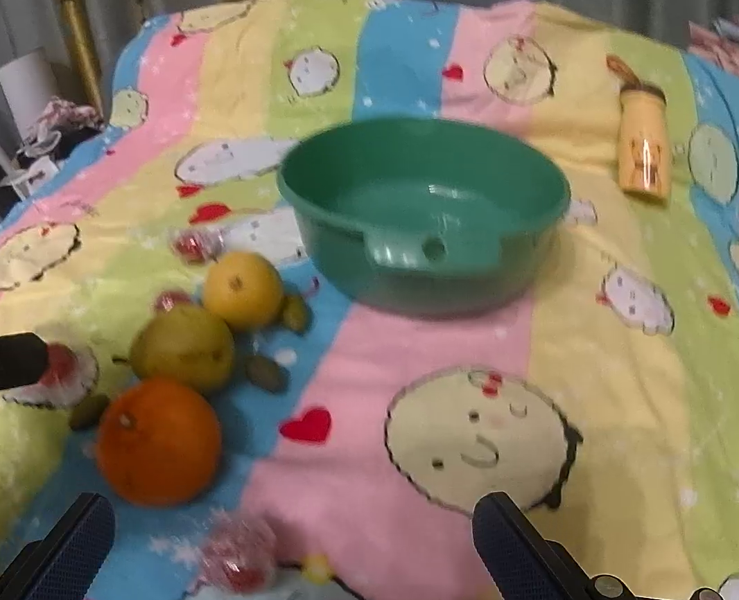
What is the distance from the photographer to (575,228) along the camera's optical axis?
0.36 metres

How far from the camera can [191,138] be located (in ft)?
1.92

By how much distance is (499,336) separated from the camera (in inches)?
10.63

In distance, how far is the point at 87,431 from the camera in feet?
0.69

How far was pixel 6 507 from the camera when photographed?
16.3cm

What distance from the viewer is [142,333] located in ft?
0.71

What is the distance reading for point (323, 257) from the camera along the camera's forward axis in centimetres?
26.0

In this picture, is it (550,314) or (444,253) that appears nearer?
(444,253)

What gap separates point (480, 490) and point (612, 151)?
490 mm

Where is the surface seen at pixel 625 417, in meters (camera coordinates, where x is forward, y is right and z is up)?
(0.218, 0.158, -0.062)

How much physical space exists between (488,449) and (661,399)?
134mm

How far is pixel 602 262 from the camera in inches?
12.93

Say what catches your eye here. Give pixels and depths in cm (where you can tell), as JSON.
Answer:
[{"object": "yellow bottle", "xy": [642, 150]}, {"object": "yellow-green pear", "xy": [182, 348], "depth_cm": 20.8}, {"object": "empty green basin", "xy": [425, 224]}, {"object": "yellow citrus fruit", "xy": [243, 291], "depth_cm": 24.5}]

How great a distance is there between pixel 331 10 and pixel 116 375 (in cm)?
56.3

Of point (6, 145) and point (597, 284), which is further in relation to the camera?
point (6, 145)

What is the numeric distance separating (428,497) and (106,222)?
436 mm

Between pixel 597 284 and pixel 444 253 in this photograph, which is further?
pixel 597 284

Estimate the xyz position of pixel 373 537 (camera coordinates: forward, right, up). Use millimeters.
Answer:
(171, 5, -105)
